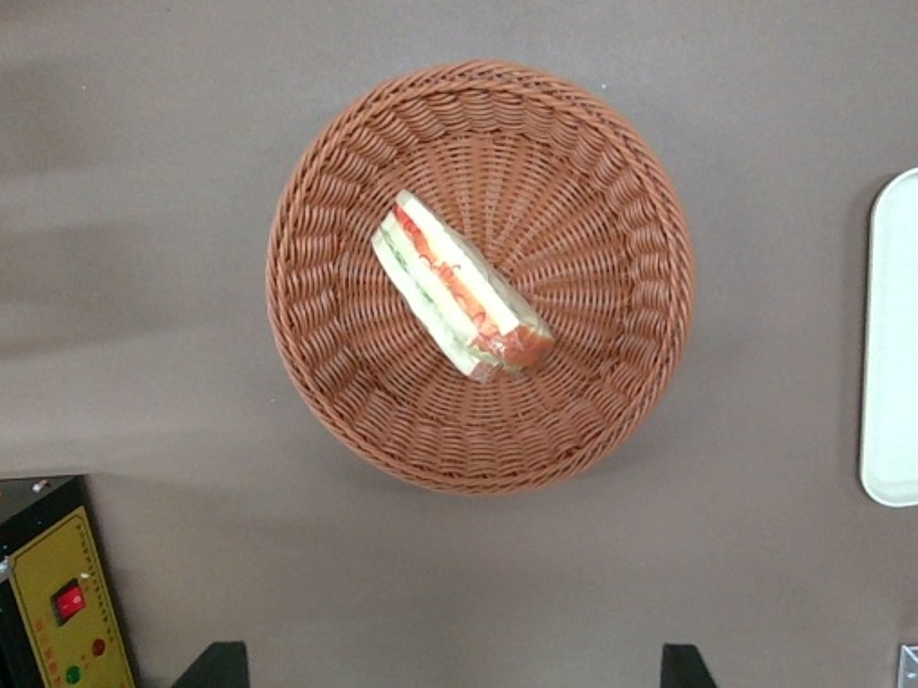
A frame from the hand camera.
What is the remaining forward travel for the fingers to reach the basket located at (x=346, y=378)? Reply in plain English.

To be level with the basket, the gripper must still advance 0.375 metres.

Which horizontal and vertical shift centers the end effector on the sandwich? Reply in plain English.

The planar move that aligns the end effector with the sandwich is 0.020 metres left and 0.090 metres up.

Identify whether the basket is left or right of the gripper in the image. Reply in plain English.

Aligning the TCP with the basket requires a shift to the left.

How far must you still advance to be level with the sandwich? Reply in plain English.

To be level with the sandwich, the gripper must still advance 0.287 metres.

